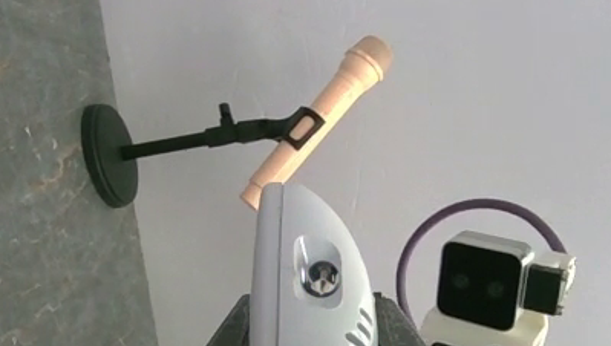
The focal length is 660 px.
Find the distance between the point at (115, 285) and the camera. (in centimetres) Reply in plain English.

The estimated depth of the point at (115, 285) from the camera is 69.7 cm.

Find the distance between the point at (2, 190) and the camera. (in centimetres) Reply in plain English.

The estimated depth of the point at (2, 190) from the camera is 51.7 cm.

Find the distance between the point at (83, 6) and the camera. (in centimetres) Reply in plain English.

The estimated depth of the point at (83, 6) from the camera is 78.0 cm.

